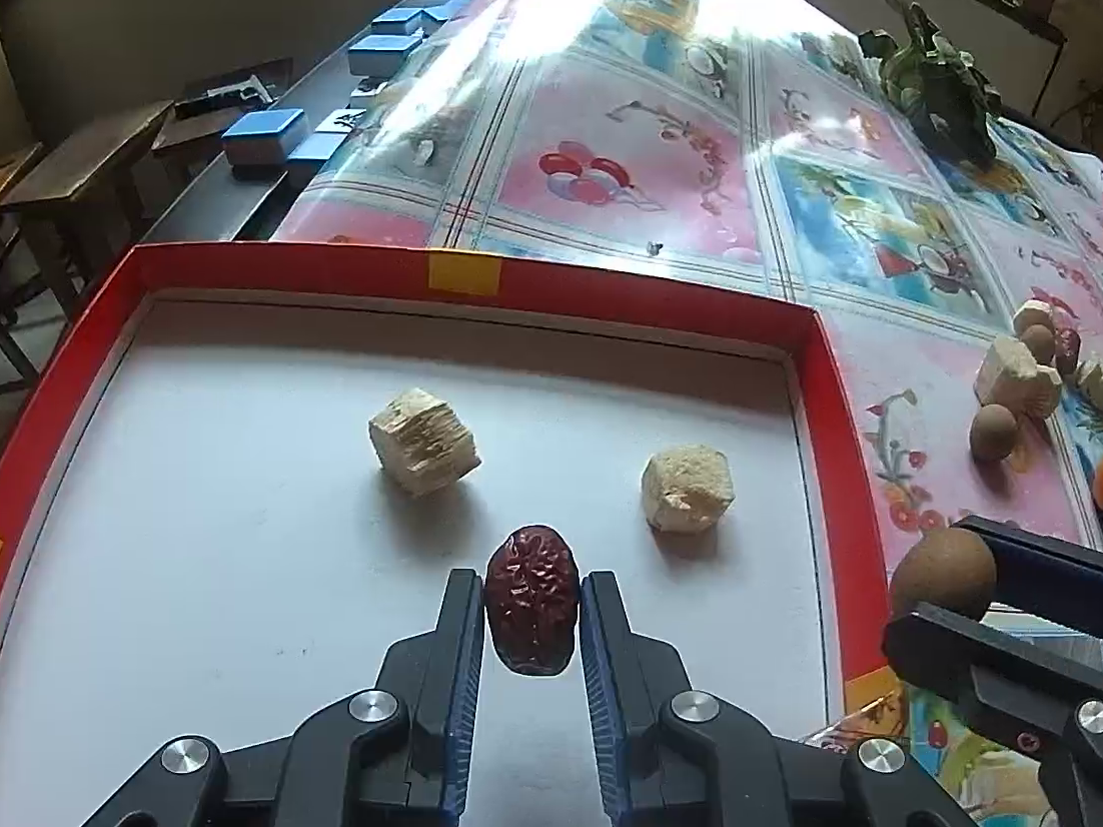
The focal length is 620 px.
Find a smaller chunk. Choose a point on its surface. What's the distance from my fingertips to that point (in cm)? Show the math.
Where the fingertips would meet: at (527, 606), depth ≈ 13.1 cm
Smaller chunk: at (688, 490), depth ≈ 17.1 cm
Ahead = object depth - fingertip depth = 17.1 - 13.1 = 4.0 cm
Right of the fingertips ≈ 4.5 cm
Down from the fingertips ≈ -2.2 cm
Straight-line distance = √(ahead² + right² + down²) = √(4.0² + 4.5² + (-2.2)²) = 6.4 cm
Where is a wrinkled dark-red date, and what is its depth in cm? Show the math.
Location: (532, 580)
Opposite edges: (531, 526), (531, 675)
Apparent span = 675 - 526 = 149 px
Real span ≈ 3.1 cm
Distance = focal length · real span / apparent span = 620 · 3.1 / 149 = 12.9 cm
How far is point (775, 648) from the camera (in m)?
0.161
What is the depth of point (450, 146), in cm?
26.7
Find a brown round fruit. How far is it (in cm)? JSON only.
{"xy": [949, 571], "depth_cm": 10.4}
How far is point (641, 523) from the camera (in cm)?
18.0
